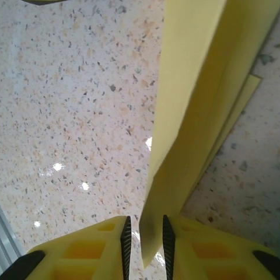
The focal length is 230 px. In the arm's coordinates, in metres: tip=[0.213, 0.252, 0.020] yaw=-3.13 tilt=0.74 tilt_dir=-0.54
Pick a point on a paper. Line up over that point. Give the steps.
Paper: at (201, 105)
Where the gripper would land: (160, 219)
Offset right in the picture ≈ 0.020 m
Offset up in the picture ≈ 0.049 m
Picture right, in the arm's axes = (cos(yaw), sin(yaw)) = (cos(-3.13), sin(-3.13)) = (-1.000, -0.012)
Picture up, in the arm's axes = (-sin(yaw), cos(yaw)) = (0.012, -1.000)
Move = offset right × picture right + offset up × picture up = 0.020 × (-1.000, -0.012) + 0.049 × (0.012, -1.000) = (-0.019, -0.049) m
New position = tip + move = (0.213, 0.252) + (-0.019, -0.049) = (0.194, 0.203) m
Length of the move = √((-0.019)² + (-0.049)²) = 0.053 m
Already lined up (within 0.02 m)? 0.053 ≥ 0.02, so no
